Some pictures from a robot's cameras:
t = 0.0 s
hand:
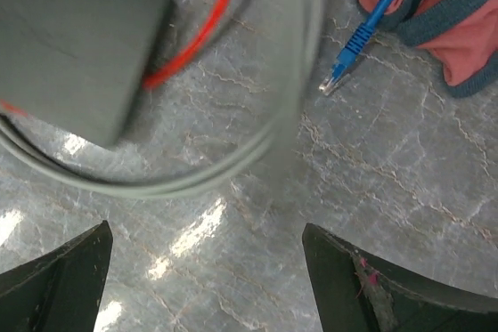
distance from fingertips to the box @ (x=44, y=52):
164 mm
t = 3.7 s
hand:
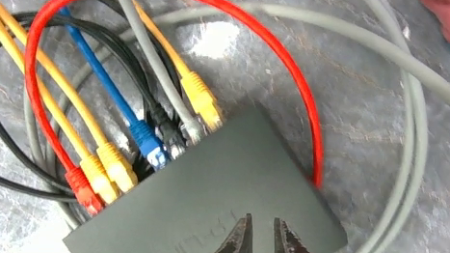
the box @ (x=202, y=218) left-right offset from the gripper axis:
left 38 mm
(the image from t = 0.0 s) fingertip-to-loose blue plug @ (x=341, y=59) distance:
147 mm
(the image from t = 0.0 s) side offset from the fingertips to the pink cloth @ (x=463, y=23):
right 139 mm
